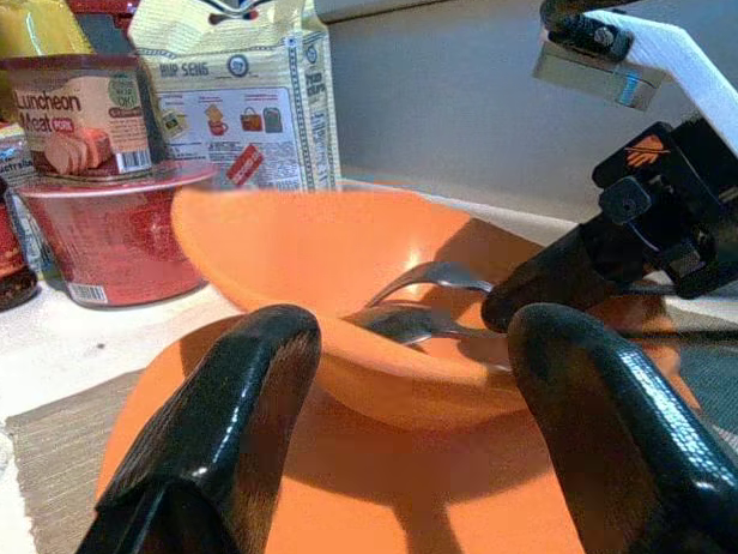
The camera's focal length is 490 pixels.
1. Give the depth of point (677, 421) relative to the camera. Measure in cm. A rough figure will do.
It's 6 centimetres away.
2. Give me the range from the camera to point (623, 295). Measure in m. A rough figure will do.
0.19 metres from the camera.
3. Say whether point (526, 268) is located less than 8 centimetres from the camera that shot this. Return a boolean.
False
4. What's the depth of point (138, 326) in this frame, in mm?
Looks like 297 millimetres.
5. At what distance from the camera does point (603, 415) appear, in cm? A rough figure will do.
Point (603, 415) sits about 7 centimetres away.
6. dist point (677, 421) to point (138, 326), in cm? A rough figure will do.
approx 30 centimetres
